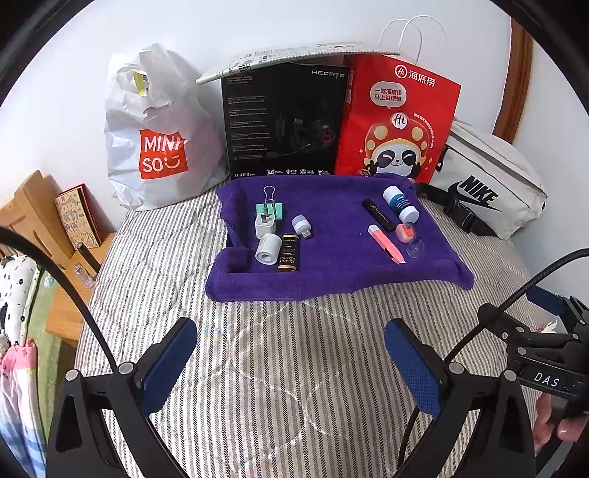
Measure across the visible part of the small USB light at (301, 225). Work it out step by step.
Real span ≈ 3.5 cm
Opposite edges: (296, 216), (308, 237)
Apparent span = √((308 - 296)² + (237 - 216)²) = 24 px
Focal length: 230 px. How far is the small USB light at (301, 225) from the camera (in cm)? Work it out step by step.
Depth = focal length × real span / apparent span = 230 × 3.5 / 24 = 33.5 cm
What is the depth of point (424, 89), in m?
0.274
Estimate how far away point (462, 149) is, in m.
0.339
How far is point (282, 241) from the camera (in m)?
0.316
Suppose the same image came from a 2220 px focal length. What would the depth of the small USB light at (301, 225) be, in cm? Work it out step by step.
Depth = focal length × real span / apparent span = 2220 × 3.5 / 24 = 323.8 cm
